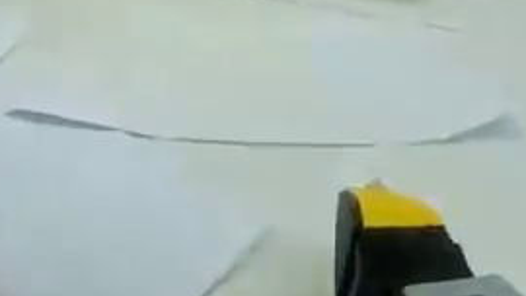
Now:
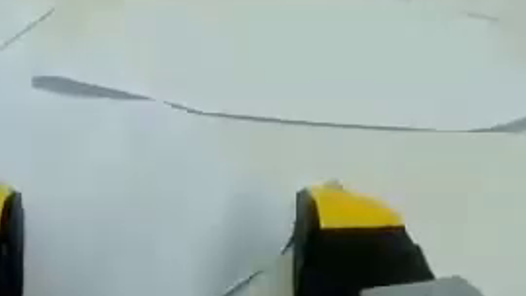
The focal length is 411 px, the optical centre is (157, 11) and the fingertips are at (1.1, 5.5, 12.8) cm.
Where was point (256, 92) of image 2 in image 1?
[218, 115]
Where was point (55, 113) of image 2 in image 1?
[34, 143]
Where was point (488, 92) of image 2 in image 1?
[442, 103]
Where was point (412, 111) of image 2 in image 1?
[366, 127]
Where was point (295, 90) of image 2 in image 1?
[255, 111]
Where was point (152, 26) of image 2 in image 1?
[122, 53]
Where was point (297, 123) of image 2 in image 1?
[252, 145]
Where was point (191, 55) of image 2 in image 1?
[158, 81]
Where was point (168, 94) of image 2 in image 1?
[131, 122]
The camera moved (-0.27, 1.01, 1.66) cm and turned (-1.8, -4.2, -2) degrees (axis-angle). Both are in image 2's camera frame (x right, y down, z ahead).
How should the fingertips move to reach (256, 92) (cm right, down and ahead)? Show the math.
In image 1: (218, 115)
Lens distortion: small
Corrected for the turn = (218, 115) rotated by (1.8, 4.2, 2) degrees = (245, 105)
Shift in y = 105 - 92 = 13 px
Pixels from centre = 105 - 11 = 94 px
Depth = (focal length * move down - pixels from centre * move ahead) / shift = (411 * 1.01 - 94 * 1.66) / 13 = (415.11 - 156.04) / 13 = 259.07 / 13 = 19.9 cm
Right of the camera ≈ 5.0 cm
Down from the camera ≈ 4.1 cm
Offset = (right, down, depth) - fingertips = (5.0, 4.1, 19.9) - (1.1, 5.5, 12.8) = (3.9, -1.4, 7.1) cm
Would closing now pinch that exact spot? no
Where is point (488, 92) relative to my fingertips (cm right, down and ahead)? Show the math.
In image 1: (442, 103)
Lens distortion: too large to triangulate
Depth by eye ≈ 17.0 cm
Right of the camera ≈ 18.4 cm
Down from the camera ≈ 4.5 cm
Offset = (right, down, depth) - fingertips = (18.4, 4.5, 17.0) - (1.1, 5.5, 12.8) = (17.3, -1.0, 4.2) cm
Would closing now pinch that exact spot? no
